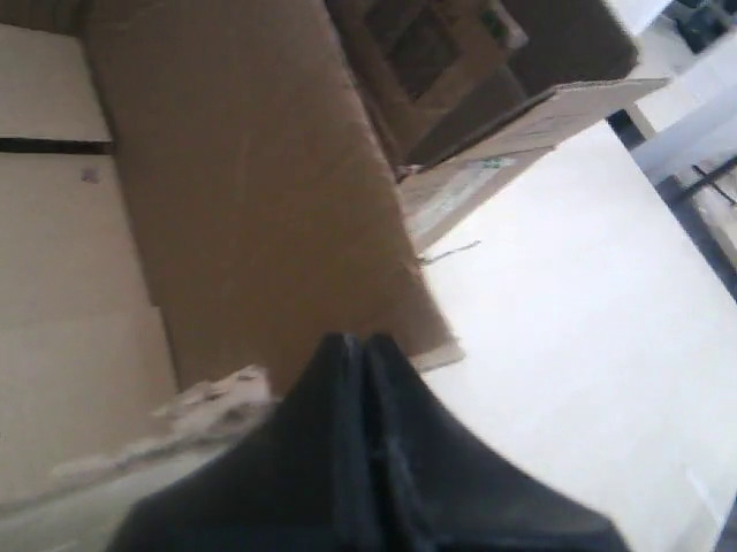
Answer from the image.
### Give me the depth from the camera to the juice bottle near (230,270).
no juice bottle in this image

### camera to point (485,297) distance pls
0.529 m

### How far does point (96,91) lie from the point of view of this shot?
0.385 m

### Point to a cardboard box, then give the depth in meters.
(242,196), 0.262 m

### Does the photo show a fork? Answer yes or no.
no

